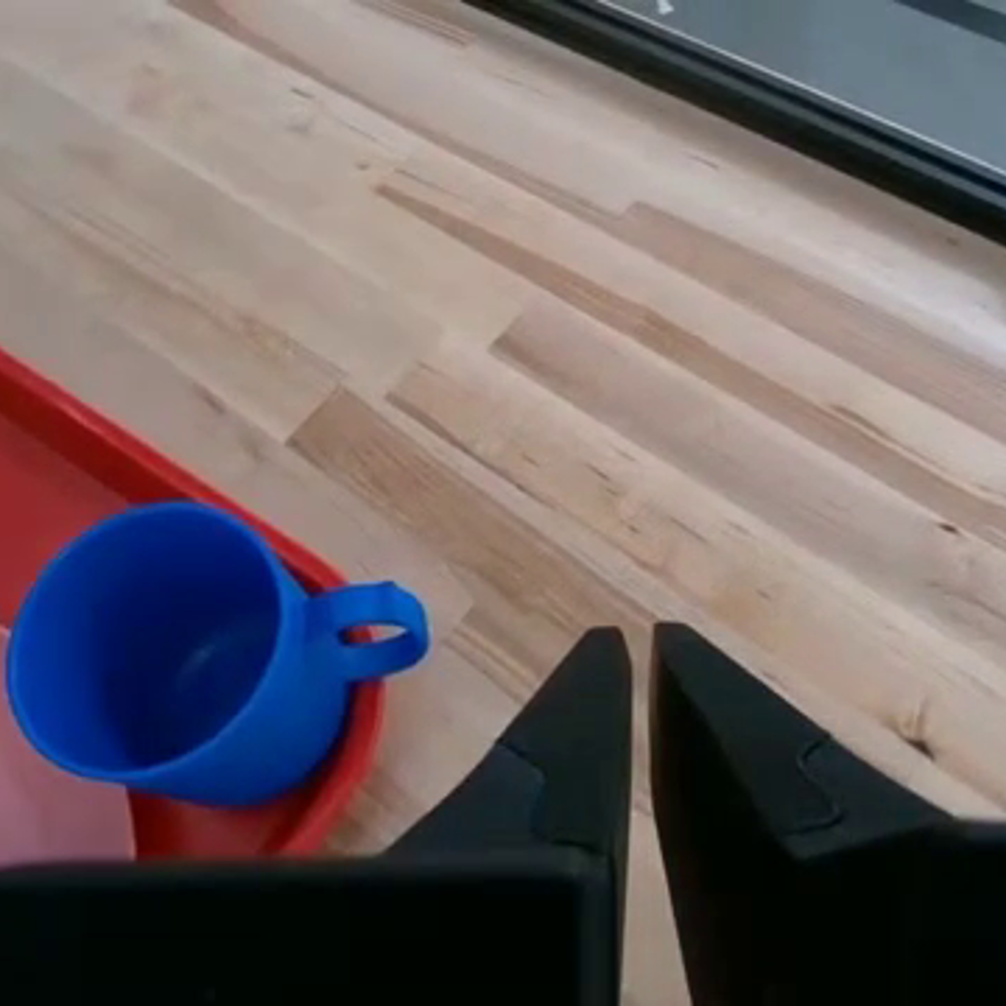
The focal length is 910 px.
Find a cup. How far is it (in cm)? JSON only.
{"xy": [180, 666], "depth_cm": 34.4}
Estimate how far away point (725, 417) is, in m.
0.389
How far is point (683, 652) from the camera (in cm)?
9.2
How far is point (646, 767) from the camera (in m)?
0.089
